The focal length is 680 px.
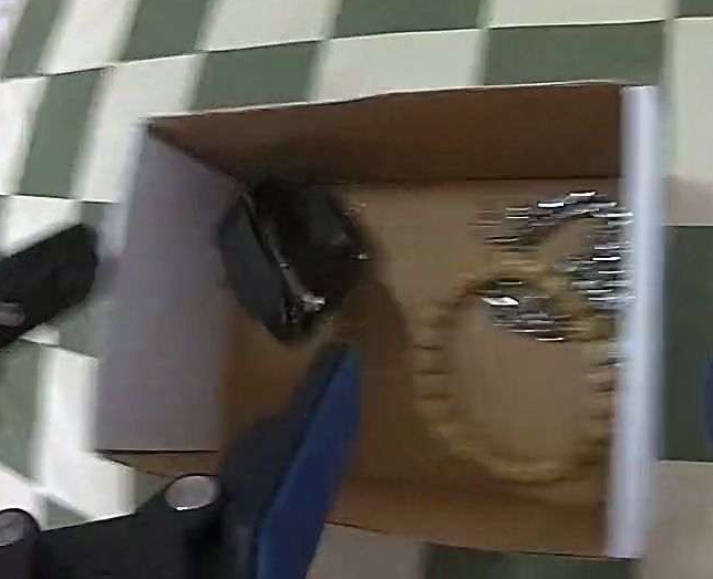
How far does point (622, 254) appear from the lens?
0.209 meters

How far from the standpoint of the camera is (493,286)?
23.0 centimetres

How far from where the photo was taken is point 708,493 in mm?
187

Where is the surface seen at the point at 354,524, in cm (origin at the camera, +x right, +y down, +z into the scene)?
(-0.3, 6.0, 17.0)

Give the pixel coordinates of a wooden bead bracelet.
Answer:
[450,405]

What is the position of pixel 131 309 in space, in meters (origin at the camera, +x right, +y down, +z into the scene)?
(-0.079, 0.009, 0.230)

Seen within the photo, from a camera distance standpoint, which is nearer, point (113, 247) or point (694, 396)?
point (694, 396)

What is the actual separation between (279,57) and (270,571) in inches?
10.19

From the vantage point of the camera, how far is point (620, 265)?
209 millimetres

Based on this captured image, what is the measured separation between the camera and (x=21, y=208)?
373 millimetres

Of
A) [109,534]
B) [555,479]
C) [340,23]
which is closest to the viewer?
[109,534]

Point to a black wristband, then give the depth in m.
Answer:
(295, 256), 0.249 m

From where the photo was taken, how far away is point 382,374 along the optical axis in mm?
245

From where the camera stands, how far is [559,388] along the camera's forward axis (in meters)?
0.215

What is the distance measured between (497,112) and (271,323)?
0.115 metres

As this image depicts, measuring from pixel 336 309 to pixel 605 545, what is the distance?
0.136 m

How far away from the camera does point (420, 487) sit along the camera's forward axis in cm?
23.0

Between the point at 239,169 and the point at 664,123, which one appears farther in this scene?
the point at 239,169

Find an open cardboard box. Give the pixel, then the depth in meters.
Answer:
(162,306), 0.244 meters

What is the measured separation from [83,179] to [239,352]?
14.7 centimetres
